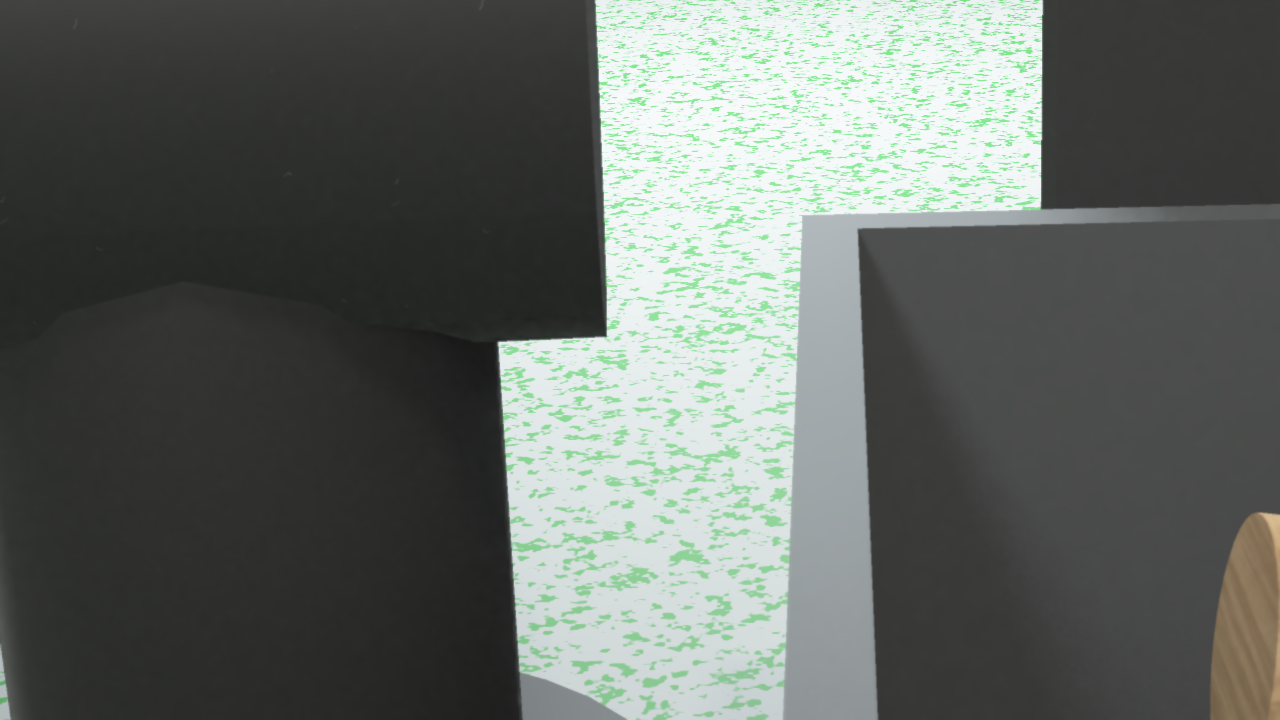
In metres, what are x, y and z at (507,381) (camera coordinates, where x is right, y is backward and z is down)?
(-0.038, -0.718, 0.006)

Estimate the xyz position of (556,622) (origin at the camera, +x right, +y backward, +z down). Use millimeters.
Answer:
(-19, -557, 59)

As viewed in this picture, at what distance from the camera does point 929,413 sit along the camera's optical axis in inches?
16.61

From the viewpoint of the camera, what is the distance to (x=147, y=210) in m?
0.321

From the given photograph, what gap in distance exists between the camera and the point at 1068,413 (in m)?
0.420

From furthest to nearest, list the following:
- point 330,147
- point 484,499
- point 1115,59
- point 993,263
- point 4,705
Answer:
point 4,705
point 1115,59
point 993,263
point 484,499
point 330,147

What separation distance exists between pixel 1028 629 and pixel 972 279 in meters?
0.065

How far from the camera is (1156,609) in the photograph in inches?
16.94

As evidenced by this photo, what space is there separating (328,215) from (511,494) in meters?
0.316

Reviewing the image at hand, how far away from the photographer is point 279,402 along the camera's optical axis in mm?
340

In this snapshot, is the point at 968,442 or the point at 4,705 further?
the point at 4,705

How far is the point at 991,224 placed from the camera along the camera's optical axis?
0.411 meters

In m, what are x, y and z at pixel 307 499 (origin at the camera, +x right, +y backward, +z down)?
(-0.046, -0.345, 0.019)

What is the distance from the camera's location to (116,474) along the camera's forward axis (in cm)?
34.3

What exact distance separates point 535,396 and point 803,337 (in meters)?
0.351

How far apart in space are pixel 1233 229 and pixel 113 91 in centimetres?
19.0

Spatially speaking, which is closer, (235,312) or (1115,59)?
(235,312)

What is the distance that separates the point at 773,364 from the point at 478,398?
0.362 metres

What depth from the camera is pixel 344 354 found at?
1.122 feet

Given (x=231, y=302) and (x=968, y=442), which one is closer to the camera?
(x=231, y=302)

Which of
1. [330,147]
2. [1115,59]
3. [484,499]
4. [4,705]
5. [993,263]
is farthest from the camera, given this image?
[4,705]

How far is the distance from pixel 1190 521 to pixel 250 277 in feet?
0.583

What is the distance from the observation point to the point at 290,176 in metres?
0.319
